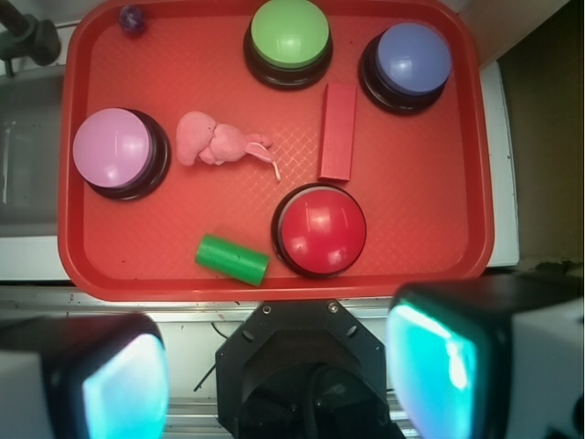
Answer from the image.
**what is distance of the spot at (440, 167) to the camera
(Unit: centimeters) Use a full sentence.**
Measured from the camera, the spot at (440, 167) is 29.2 centimeters away.

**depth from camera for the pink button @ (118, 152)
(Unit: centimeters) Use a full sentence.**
The pink button @ (118, 152) appears at a camera distance of 25.3 centimeters.

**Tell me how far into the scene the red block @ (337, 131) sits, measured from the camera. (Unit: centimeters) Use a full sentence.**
Seen from the camera, the red block @ (337, 131) lies at a depth of 27.6 centimeters.

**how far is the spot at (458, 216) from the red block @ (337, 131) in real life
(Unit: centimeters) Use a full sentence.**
Measured in 3D, the distance from the red block @ (337, 131) to the spot at (458, 216) is 14.6 centimeters.

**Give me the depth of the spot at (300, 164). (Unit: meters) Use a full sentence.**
The range from the camera to the spot at (300, 164) is 0.287 meters.

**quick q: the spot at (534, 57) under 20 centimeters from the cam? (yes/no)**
No

